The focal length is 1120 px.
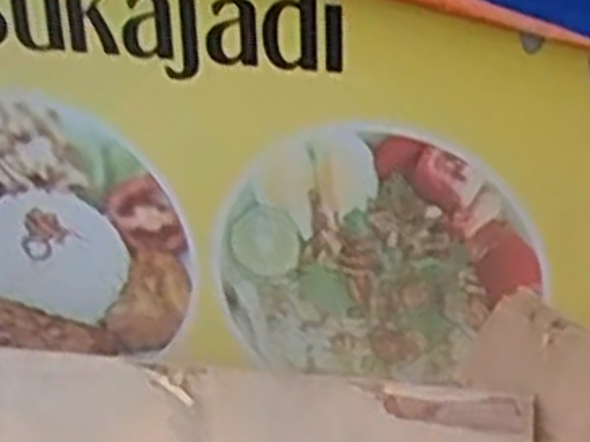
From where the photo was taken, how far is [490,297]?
1480 mm

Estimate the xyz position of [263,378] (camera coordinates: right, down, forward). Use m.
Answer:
(-0.042, 0.210, 1.500)

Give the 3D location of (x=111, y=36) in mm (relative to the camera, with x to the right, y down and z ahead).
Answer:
(-227, -230, 1436)

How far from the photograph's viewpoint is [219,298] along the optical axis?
1.557m

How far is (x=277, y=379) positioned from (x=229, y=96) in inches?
14.90

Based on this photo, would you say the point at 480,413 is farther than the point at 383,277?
No

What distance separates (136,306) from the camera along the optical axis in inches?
63.90

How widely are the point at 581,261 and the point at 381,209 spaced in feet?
0.875

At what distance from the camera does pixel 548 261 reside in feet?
4.527

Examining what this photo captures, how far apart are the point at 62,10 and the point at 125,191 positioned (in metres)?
0.240

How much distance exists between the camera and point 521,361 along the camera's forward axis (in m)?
1.319

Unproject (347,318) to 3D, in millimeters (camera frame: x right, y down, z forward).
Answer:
(73, 136, 1553)

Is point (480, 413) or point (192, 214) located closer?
point (480, 413)

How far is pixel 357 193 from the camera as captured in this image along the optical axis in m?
1.444

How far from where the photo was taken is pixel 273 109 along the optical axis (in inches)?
55.04

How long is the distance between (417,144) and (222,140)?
0.249 meters

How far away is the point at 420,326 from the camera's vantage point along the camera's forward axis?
5.032 ft

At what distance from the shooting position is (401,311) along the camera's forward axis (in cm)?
153.0

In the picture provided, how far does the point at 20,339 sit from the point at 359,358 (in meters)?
0.492

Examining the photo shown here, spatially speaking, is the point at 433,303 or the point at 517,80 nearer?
the point at 517,80

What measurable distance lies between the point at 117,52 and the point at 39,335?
459mm
